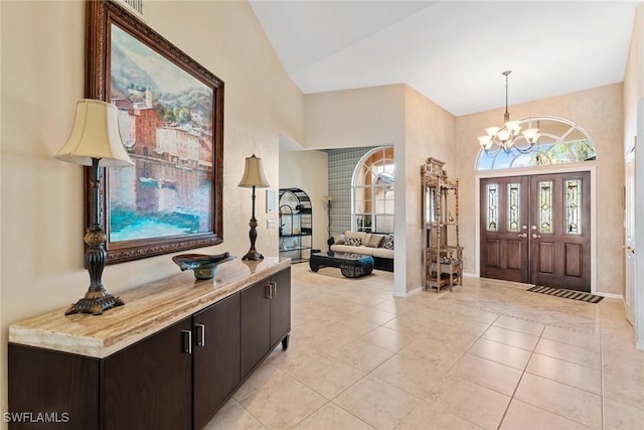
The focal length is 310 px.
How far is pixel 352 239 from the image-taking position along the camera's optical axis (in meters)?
8.41

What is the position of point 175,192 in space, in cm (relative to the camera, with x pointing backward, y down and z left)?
(-232, -17, 110)

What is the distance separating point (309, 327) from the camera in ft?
11.9

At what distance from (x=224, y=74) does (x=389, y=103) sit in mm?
2884

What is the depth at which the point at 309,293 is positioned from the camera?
5.23m

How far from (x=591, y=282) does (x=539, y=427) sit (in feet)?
14.6

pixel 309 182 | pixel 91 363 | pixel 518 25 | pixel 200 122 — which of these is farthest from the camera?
pixel 309 182

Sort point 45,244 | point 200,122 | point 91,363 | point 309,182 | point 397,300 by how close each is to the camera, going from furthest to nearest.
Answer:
point 309,182
point 397,300
point 200,122
point 45,244
point 91,363

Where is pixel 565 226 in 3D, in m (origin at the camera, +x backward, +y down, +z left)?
(-5.40, 0.19, -4.24)

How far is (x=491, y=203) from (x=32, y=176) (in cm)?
671

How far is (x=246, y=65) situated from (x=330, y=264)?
14.5ft

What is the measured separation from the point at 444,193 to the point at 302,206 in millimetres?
4429

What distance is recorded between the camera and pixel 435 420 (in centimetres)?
201

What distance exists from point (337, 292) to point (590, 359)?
329 cm

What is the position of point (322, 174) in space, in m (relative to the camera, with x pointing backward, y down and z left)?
(-9.87, -1.29, -0.02)

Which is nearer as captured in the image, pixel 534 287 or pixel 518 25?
pixel 518 25

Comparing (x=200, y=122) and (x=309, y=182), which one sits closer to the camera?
(x=200, y=122)

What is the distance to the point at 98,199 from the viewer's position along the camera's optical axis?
1.53 metres

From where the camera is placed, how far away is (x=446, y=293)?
5.17 m

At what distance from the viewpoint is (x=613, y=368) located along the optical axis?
267 cm

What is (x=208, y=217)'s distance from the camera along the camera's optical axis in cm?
273

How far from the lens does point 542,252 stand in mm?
5637
